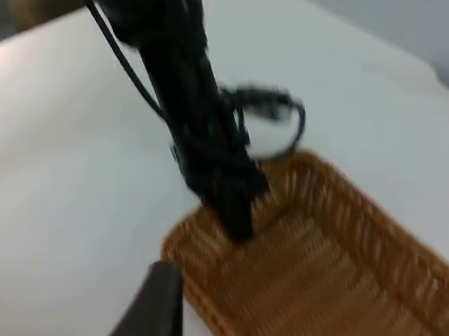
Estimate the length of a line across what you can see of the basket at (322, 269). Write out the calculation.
True size: about 24.3 cm
Edges: (162, 251), (432, 251)
Size in pixels = 432 - 162 = 270 px
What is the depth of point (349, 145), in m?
0.707
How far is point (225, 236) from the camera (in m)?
0.560
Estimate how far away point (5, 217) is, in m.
0.641
